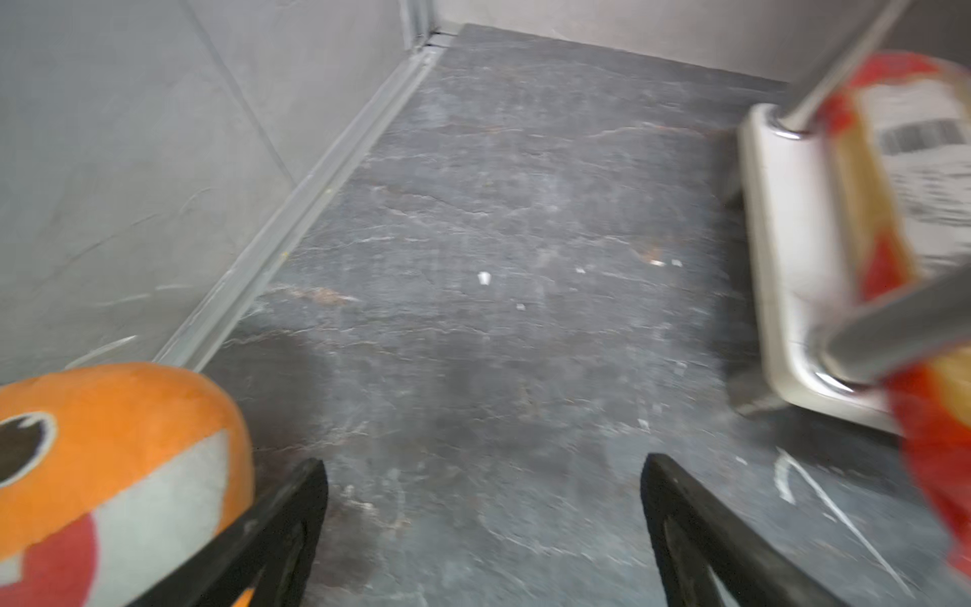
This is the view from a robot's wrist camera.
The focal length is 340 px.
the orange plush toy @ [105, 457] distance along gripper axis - 17 millimetres.
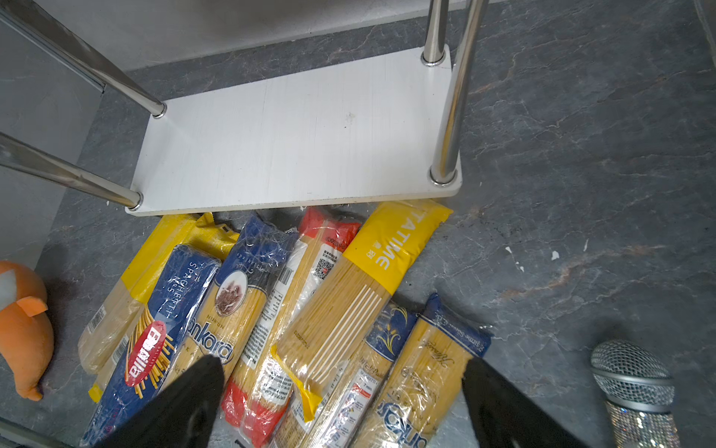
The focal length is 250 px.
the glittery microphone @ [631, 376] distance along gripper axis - 74 millimetres.
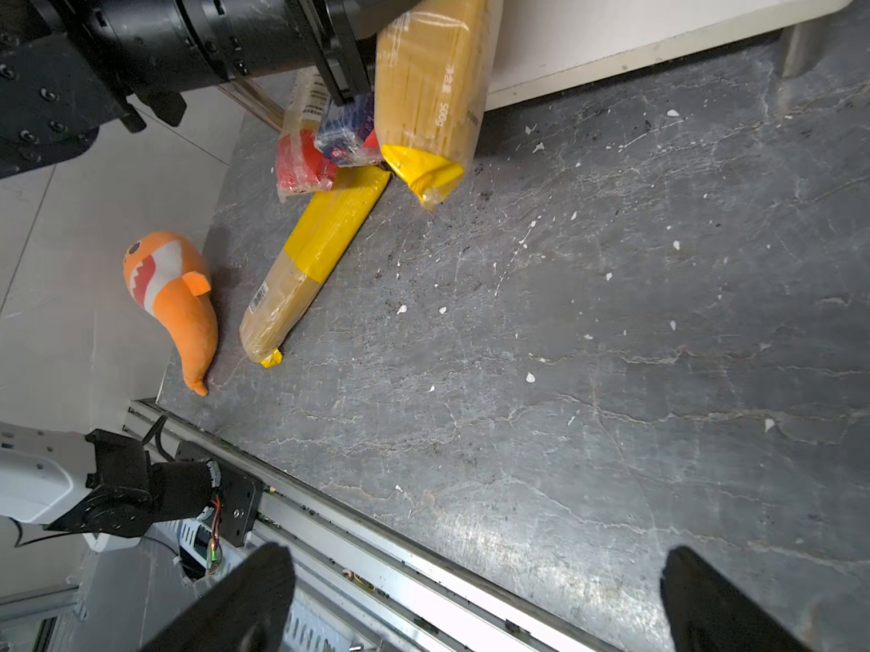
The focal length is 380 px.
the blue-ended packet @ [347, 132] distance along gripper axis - 309 millimetres.
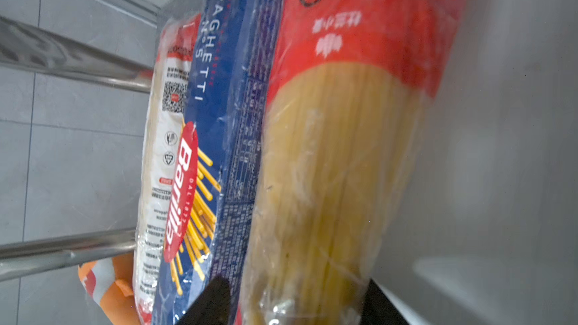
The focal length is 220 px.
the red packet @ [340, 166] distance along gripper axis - 5 millimetres.
